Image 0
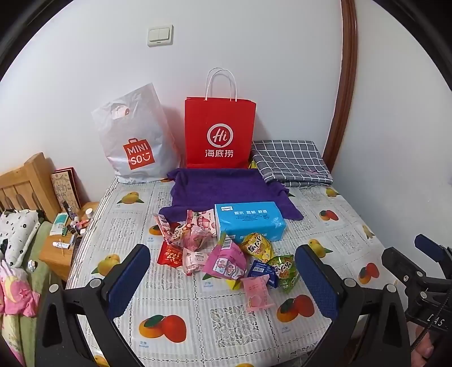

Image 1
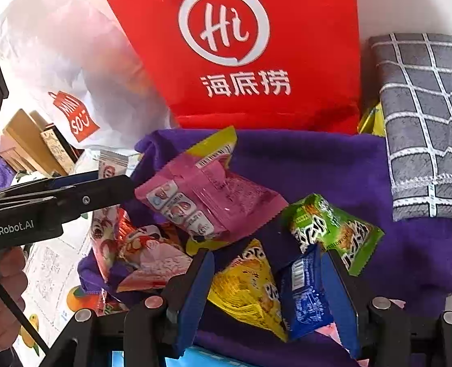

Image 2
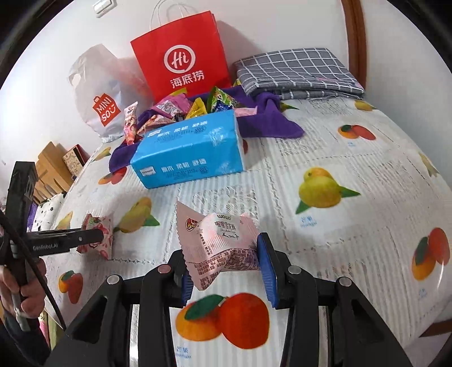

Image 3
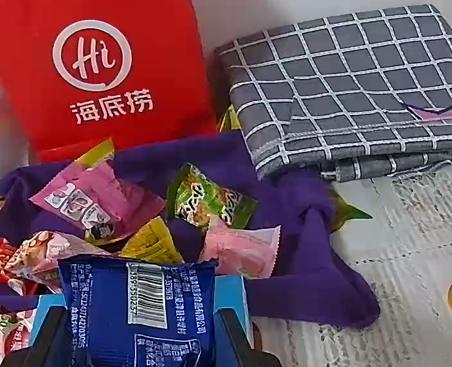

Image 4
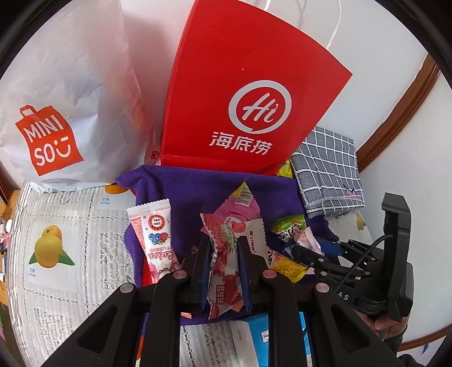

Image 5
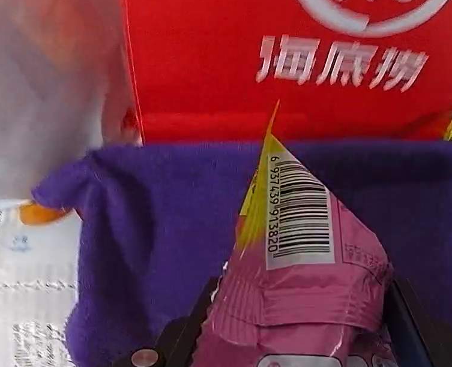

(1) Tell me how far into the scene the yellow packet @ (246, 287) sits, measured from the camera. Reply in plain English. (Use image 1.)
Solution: That's 14.5 centimeters.
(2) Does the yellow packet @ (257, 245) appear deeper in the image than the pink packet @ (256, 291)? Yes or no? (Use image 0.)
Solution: Yes.
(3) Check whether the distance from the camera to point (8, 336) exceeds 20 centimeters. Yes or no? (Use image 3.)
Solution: Yes.
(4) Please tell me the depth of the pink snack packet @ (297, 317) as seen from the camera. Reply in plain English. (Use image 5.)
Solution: I'd say 8.2 centimeters.
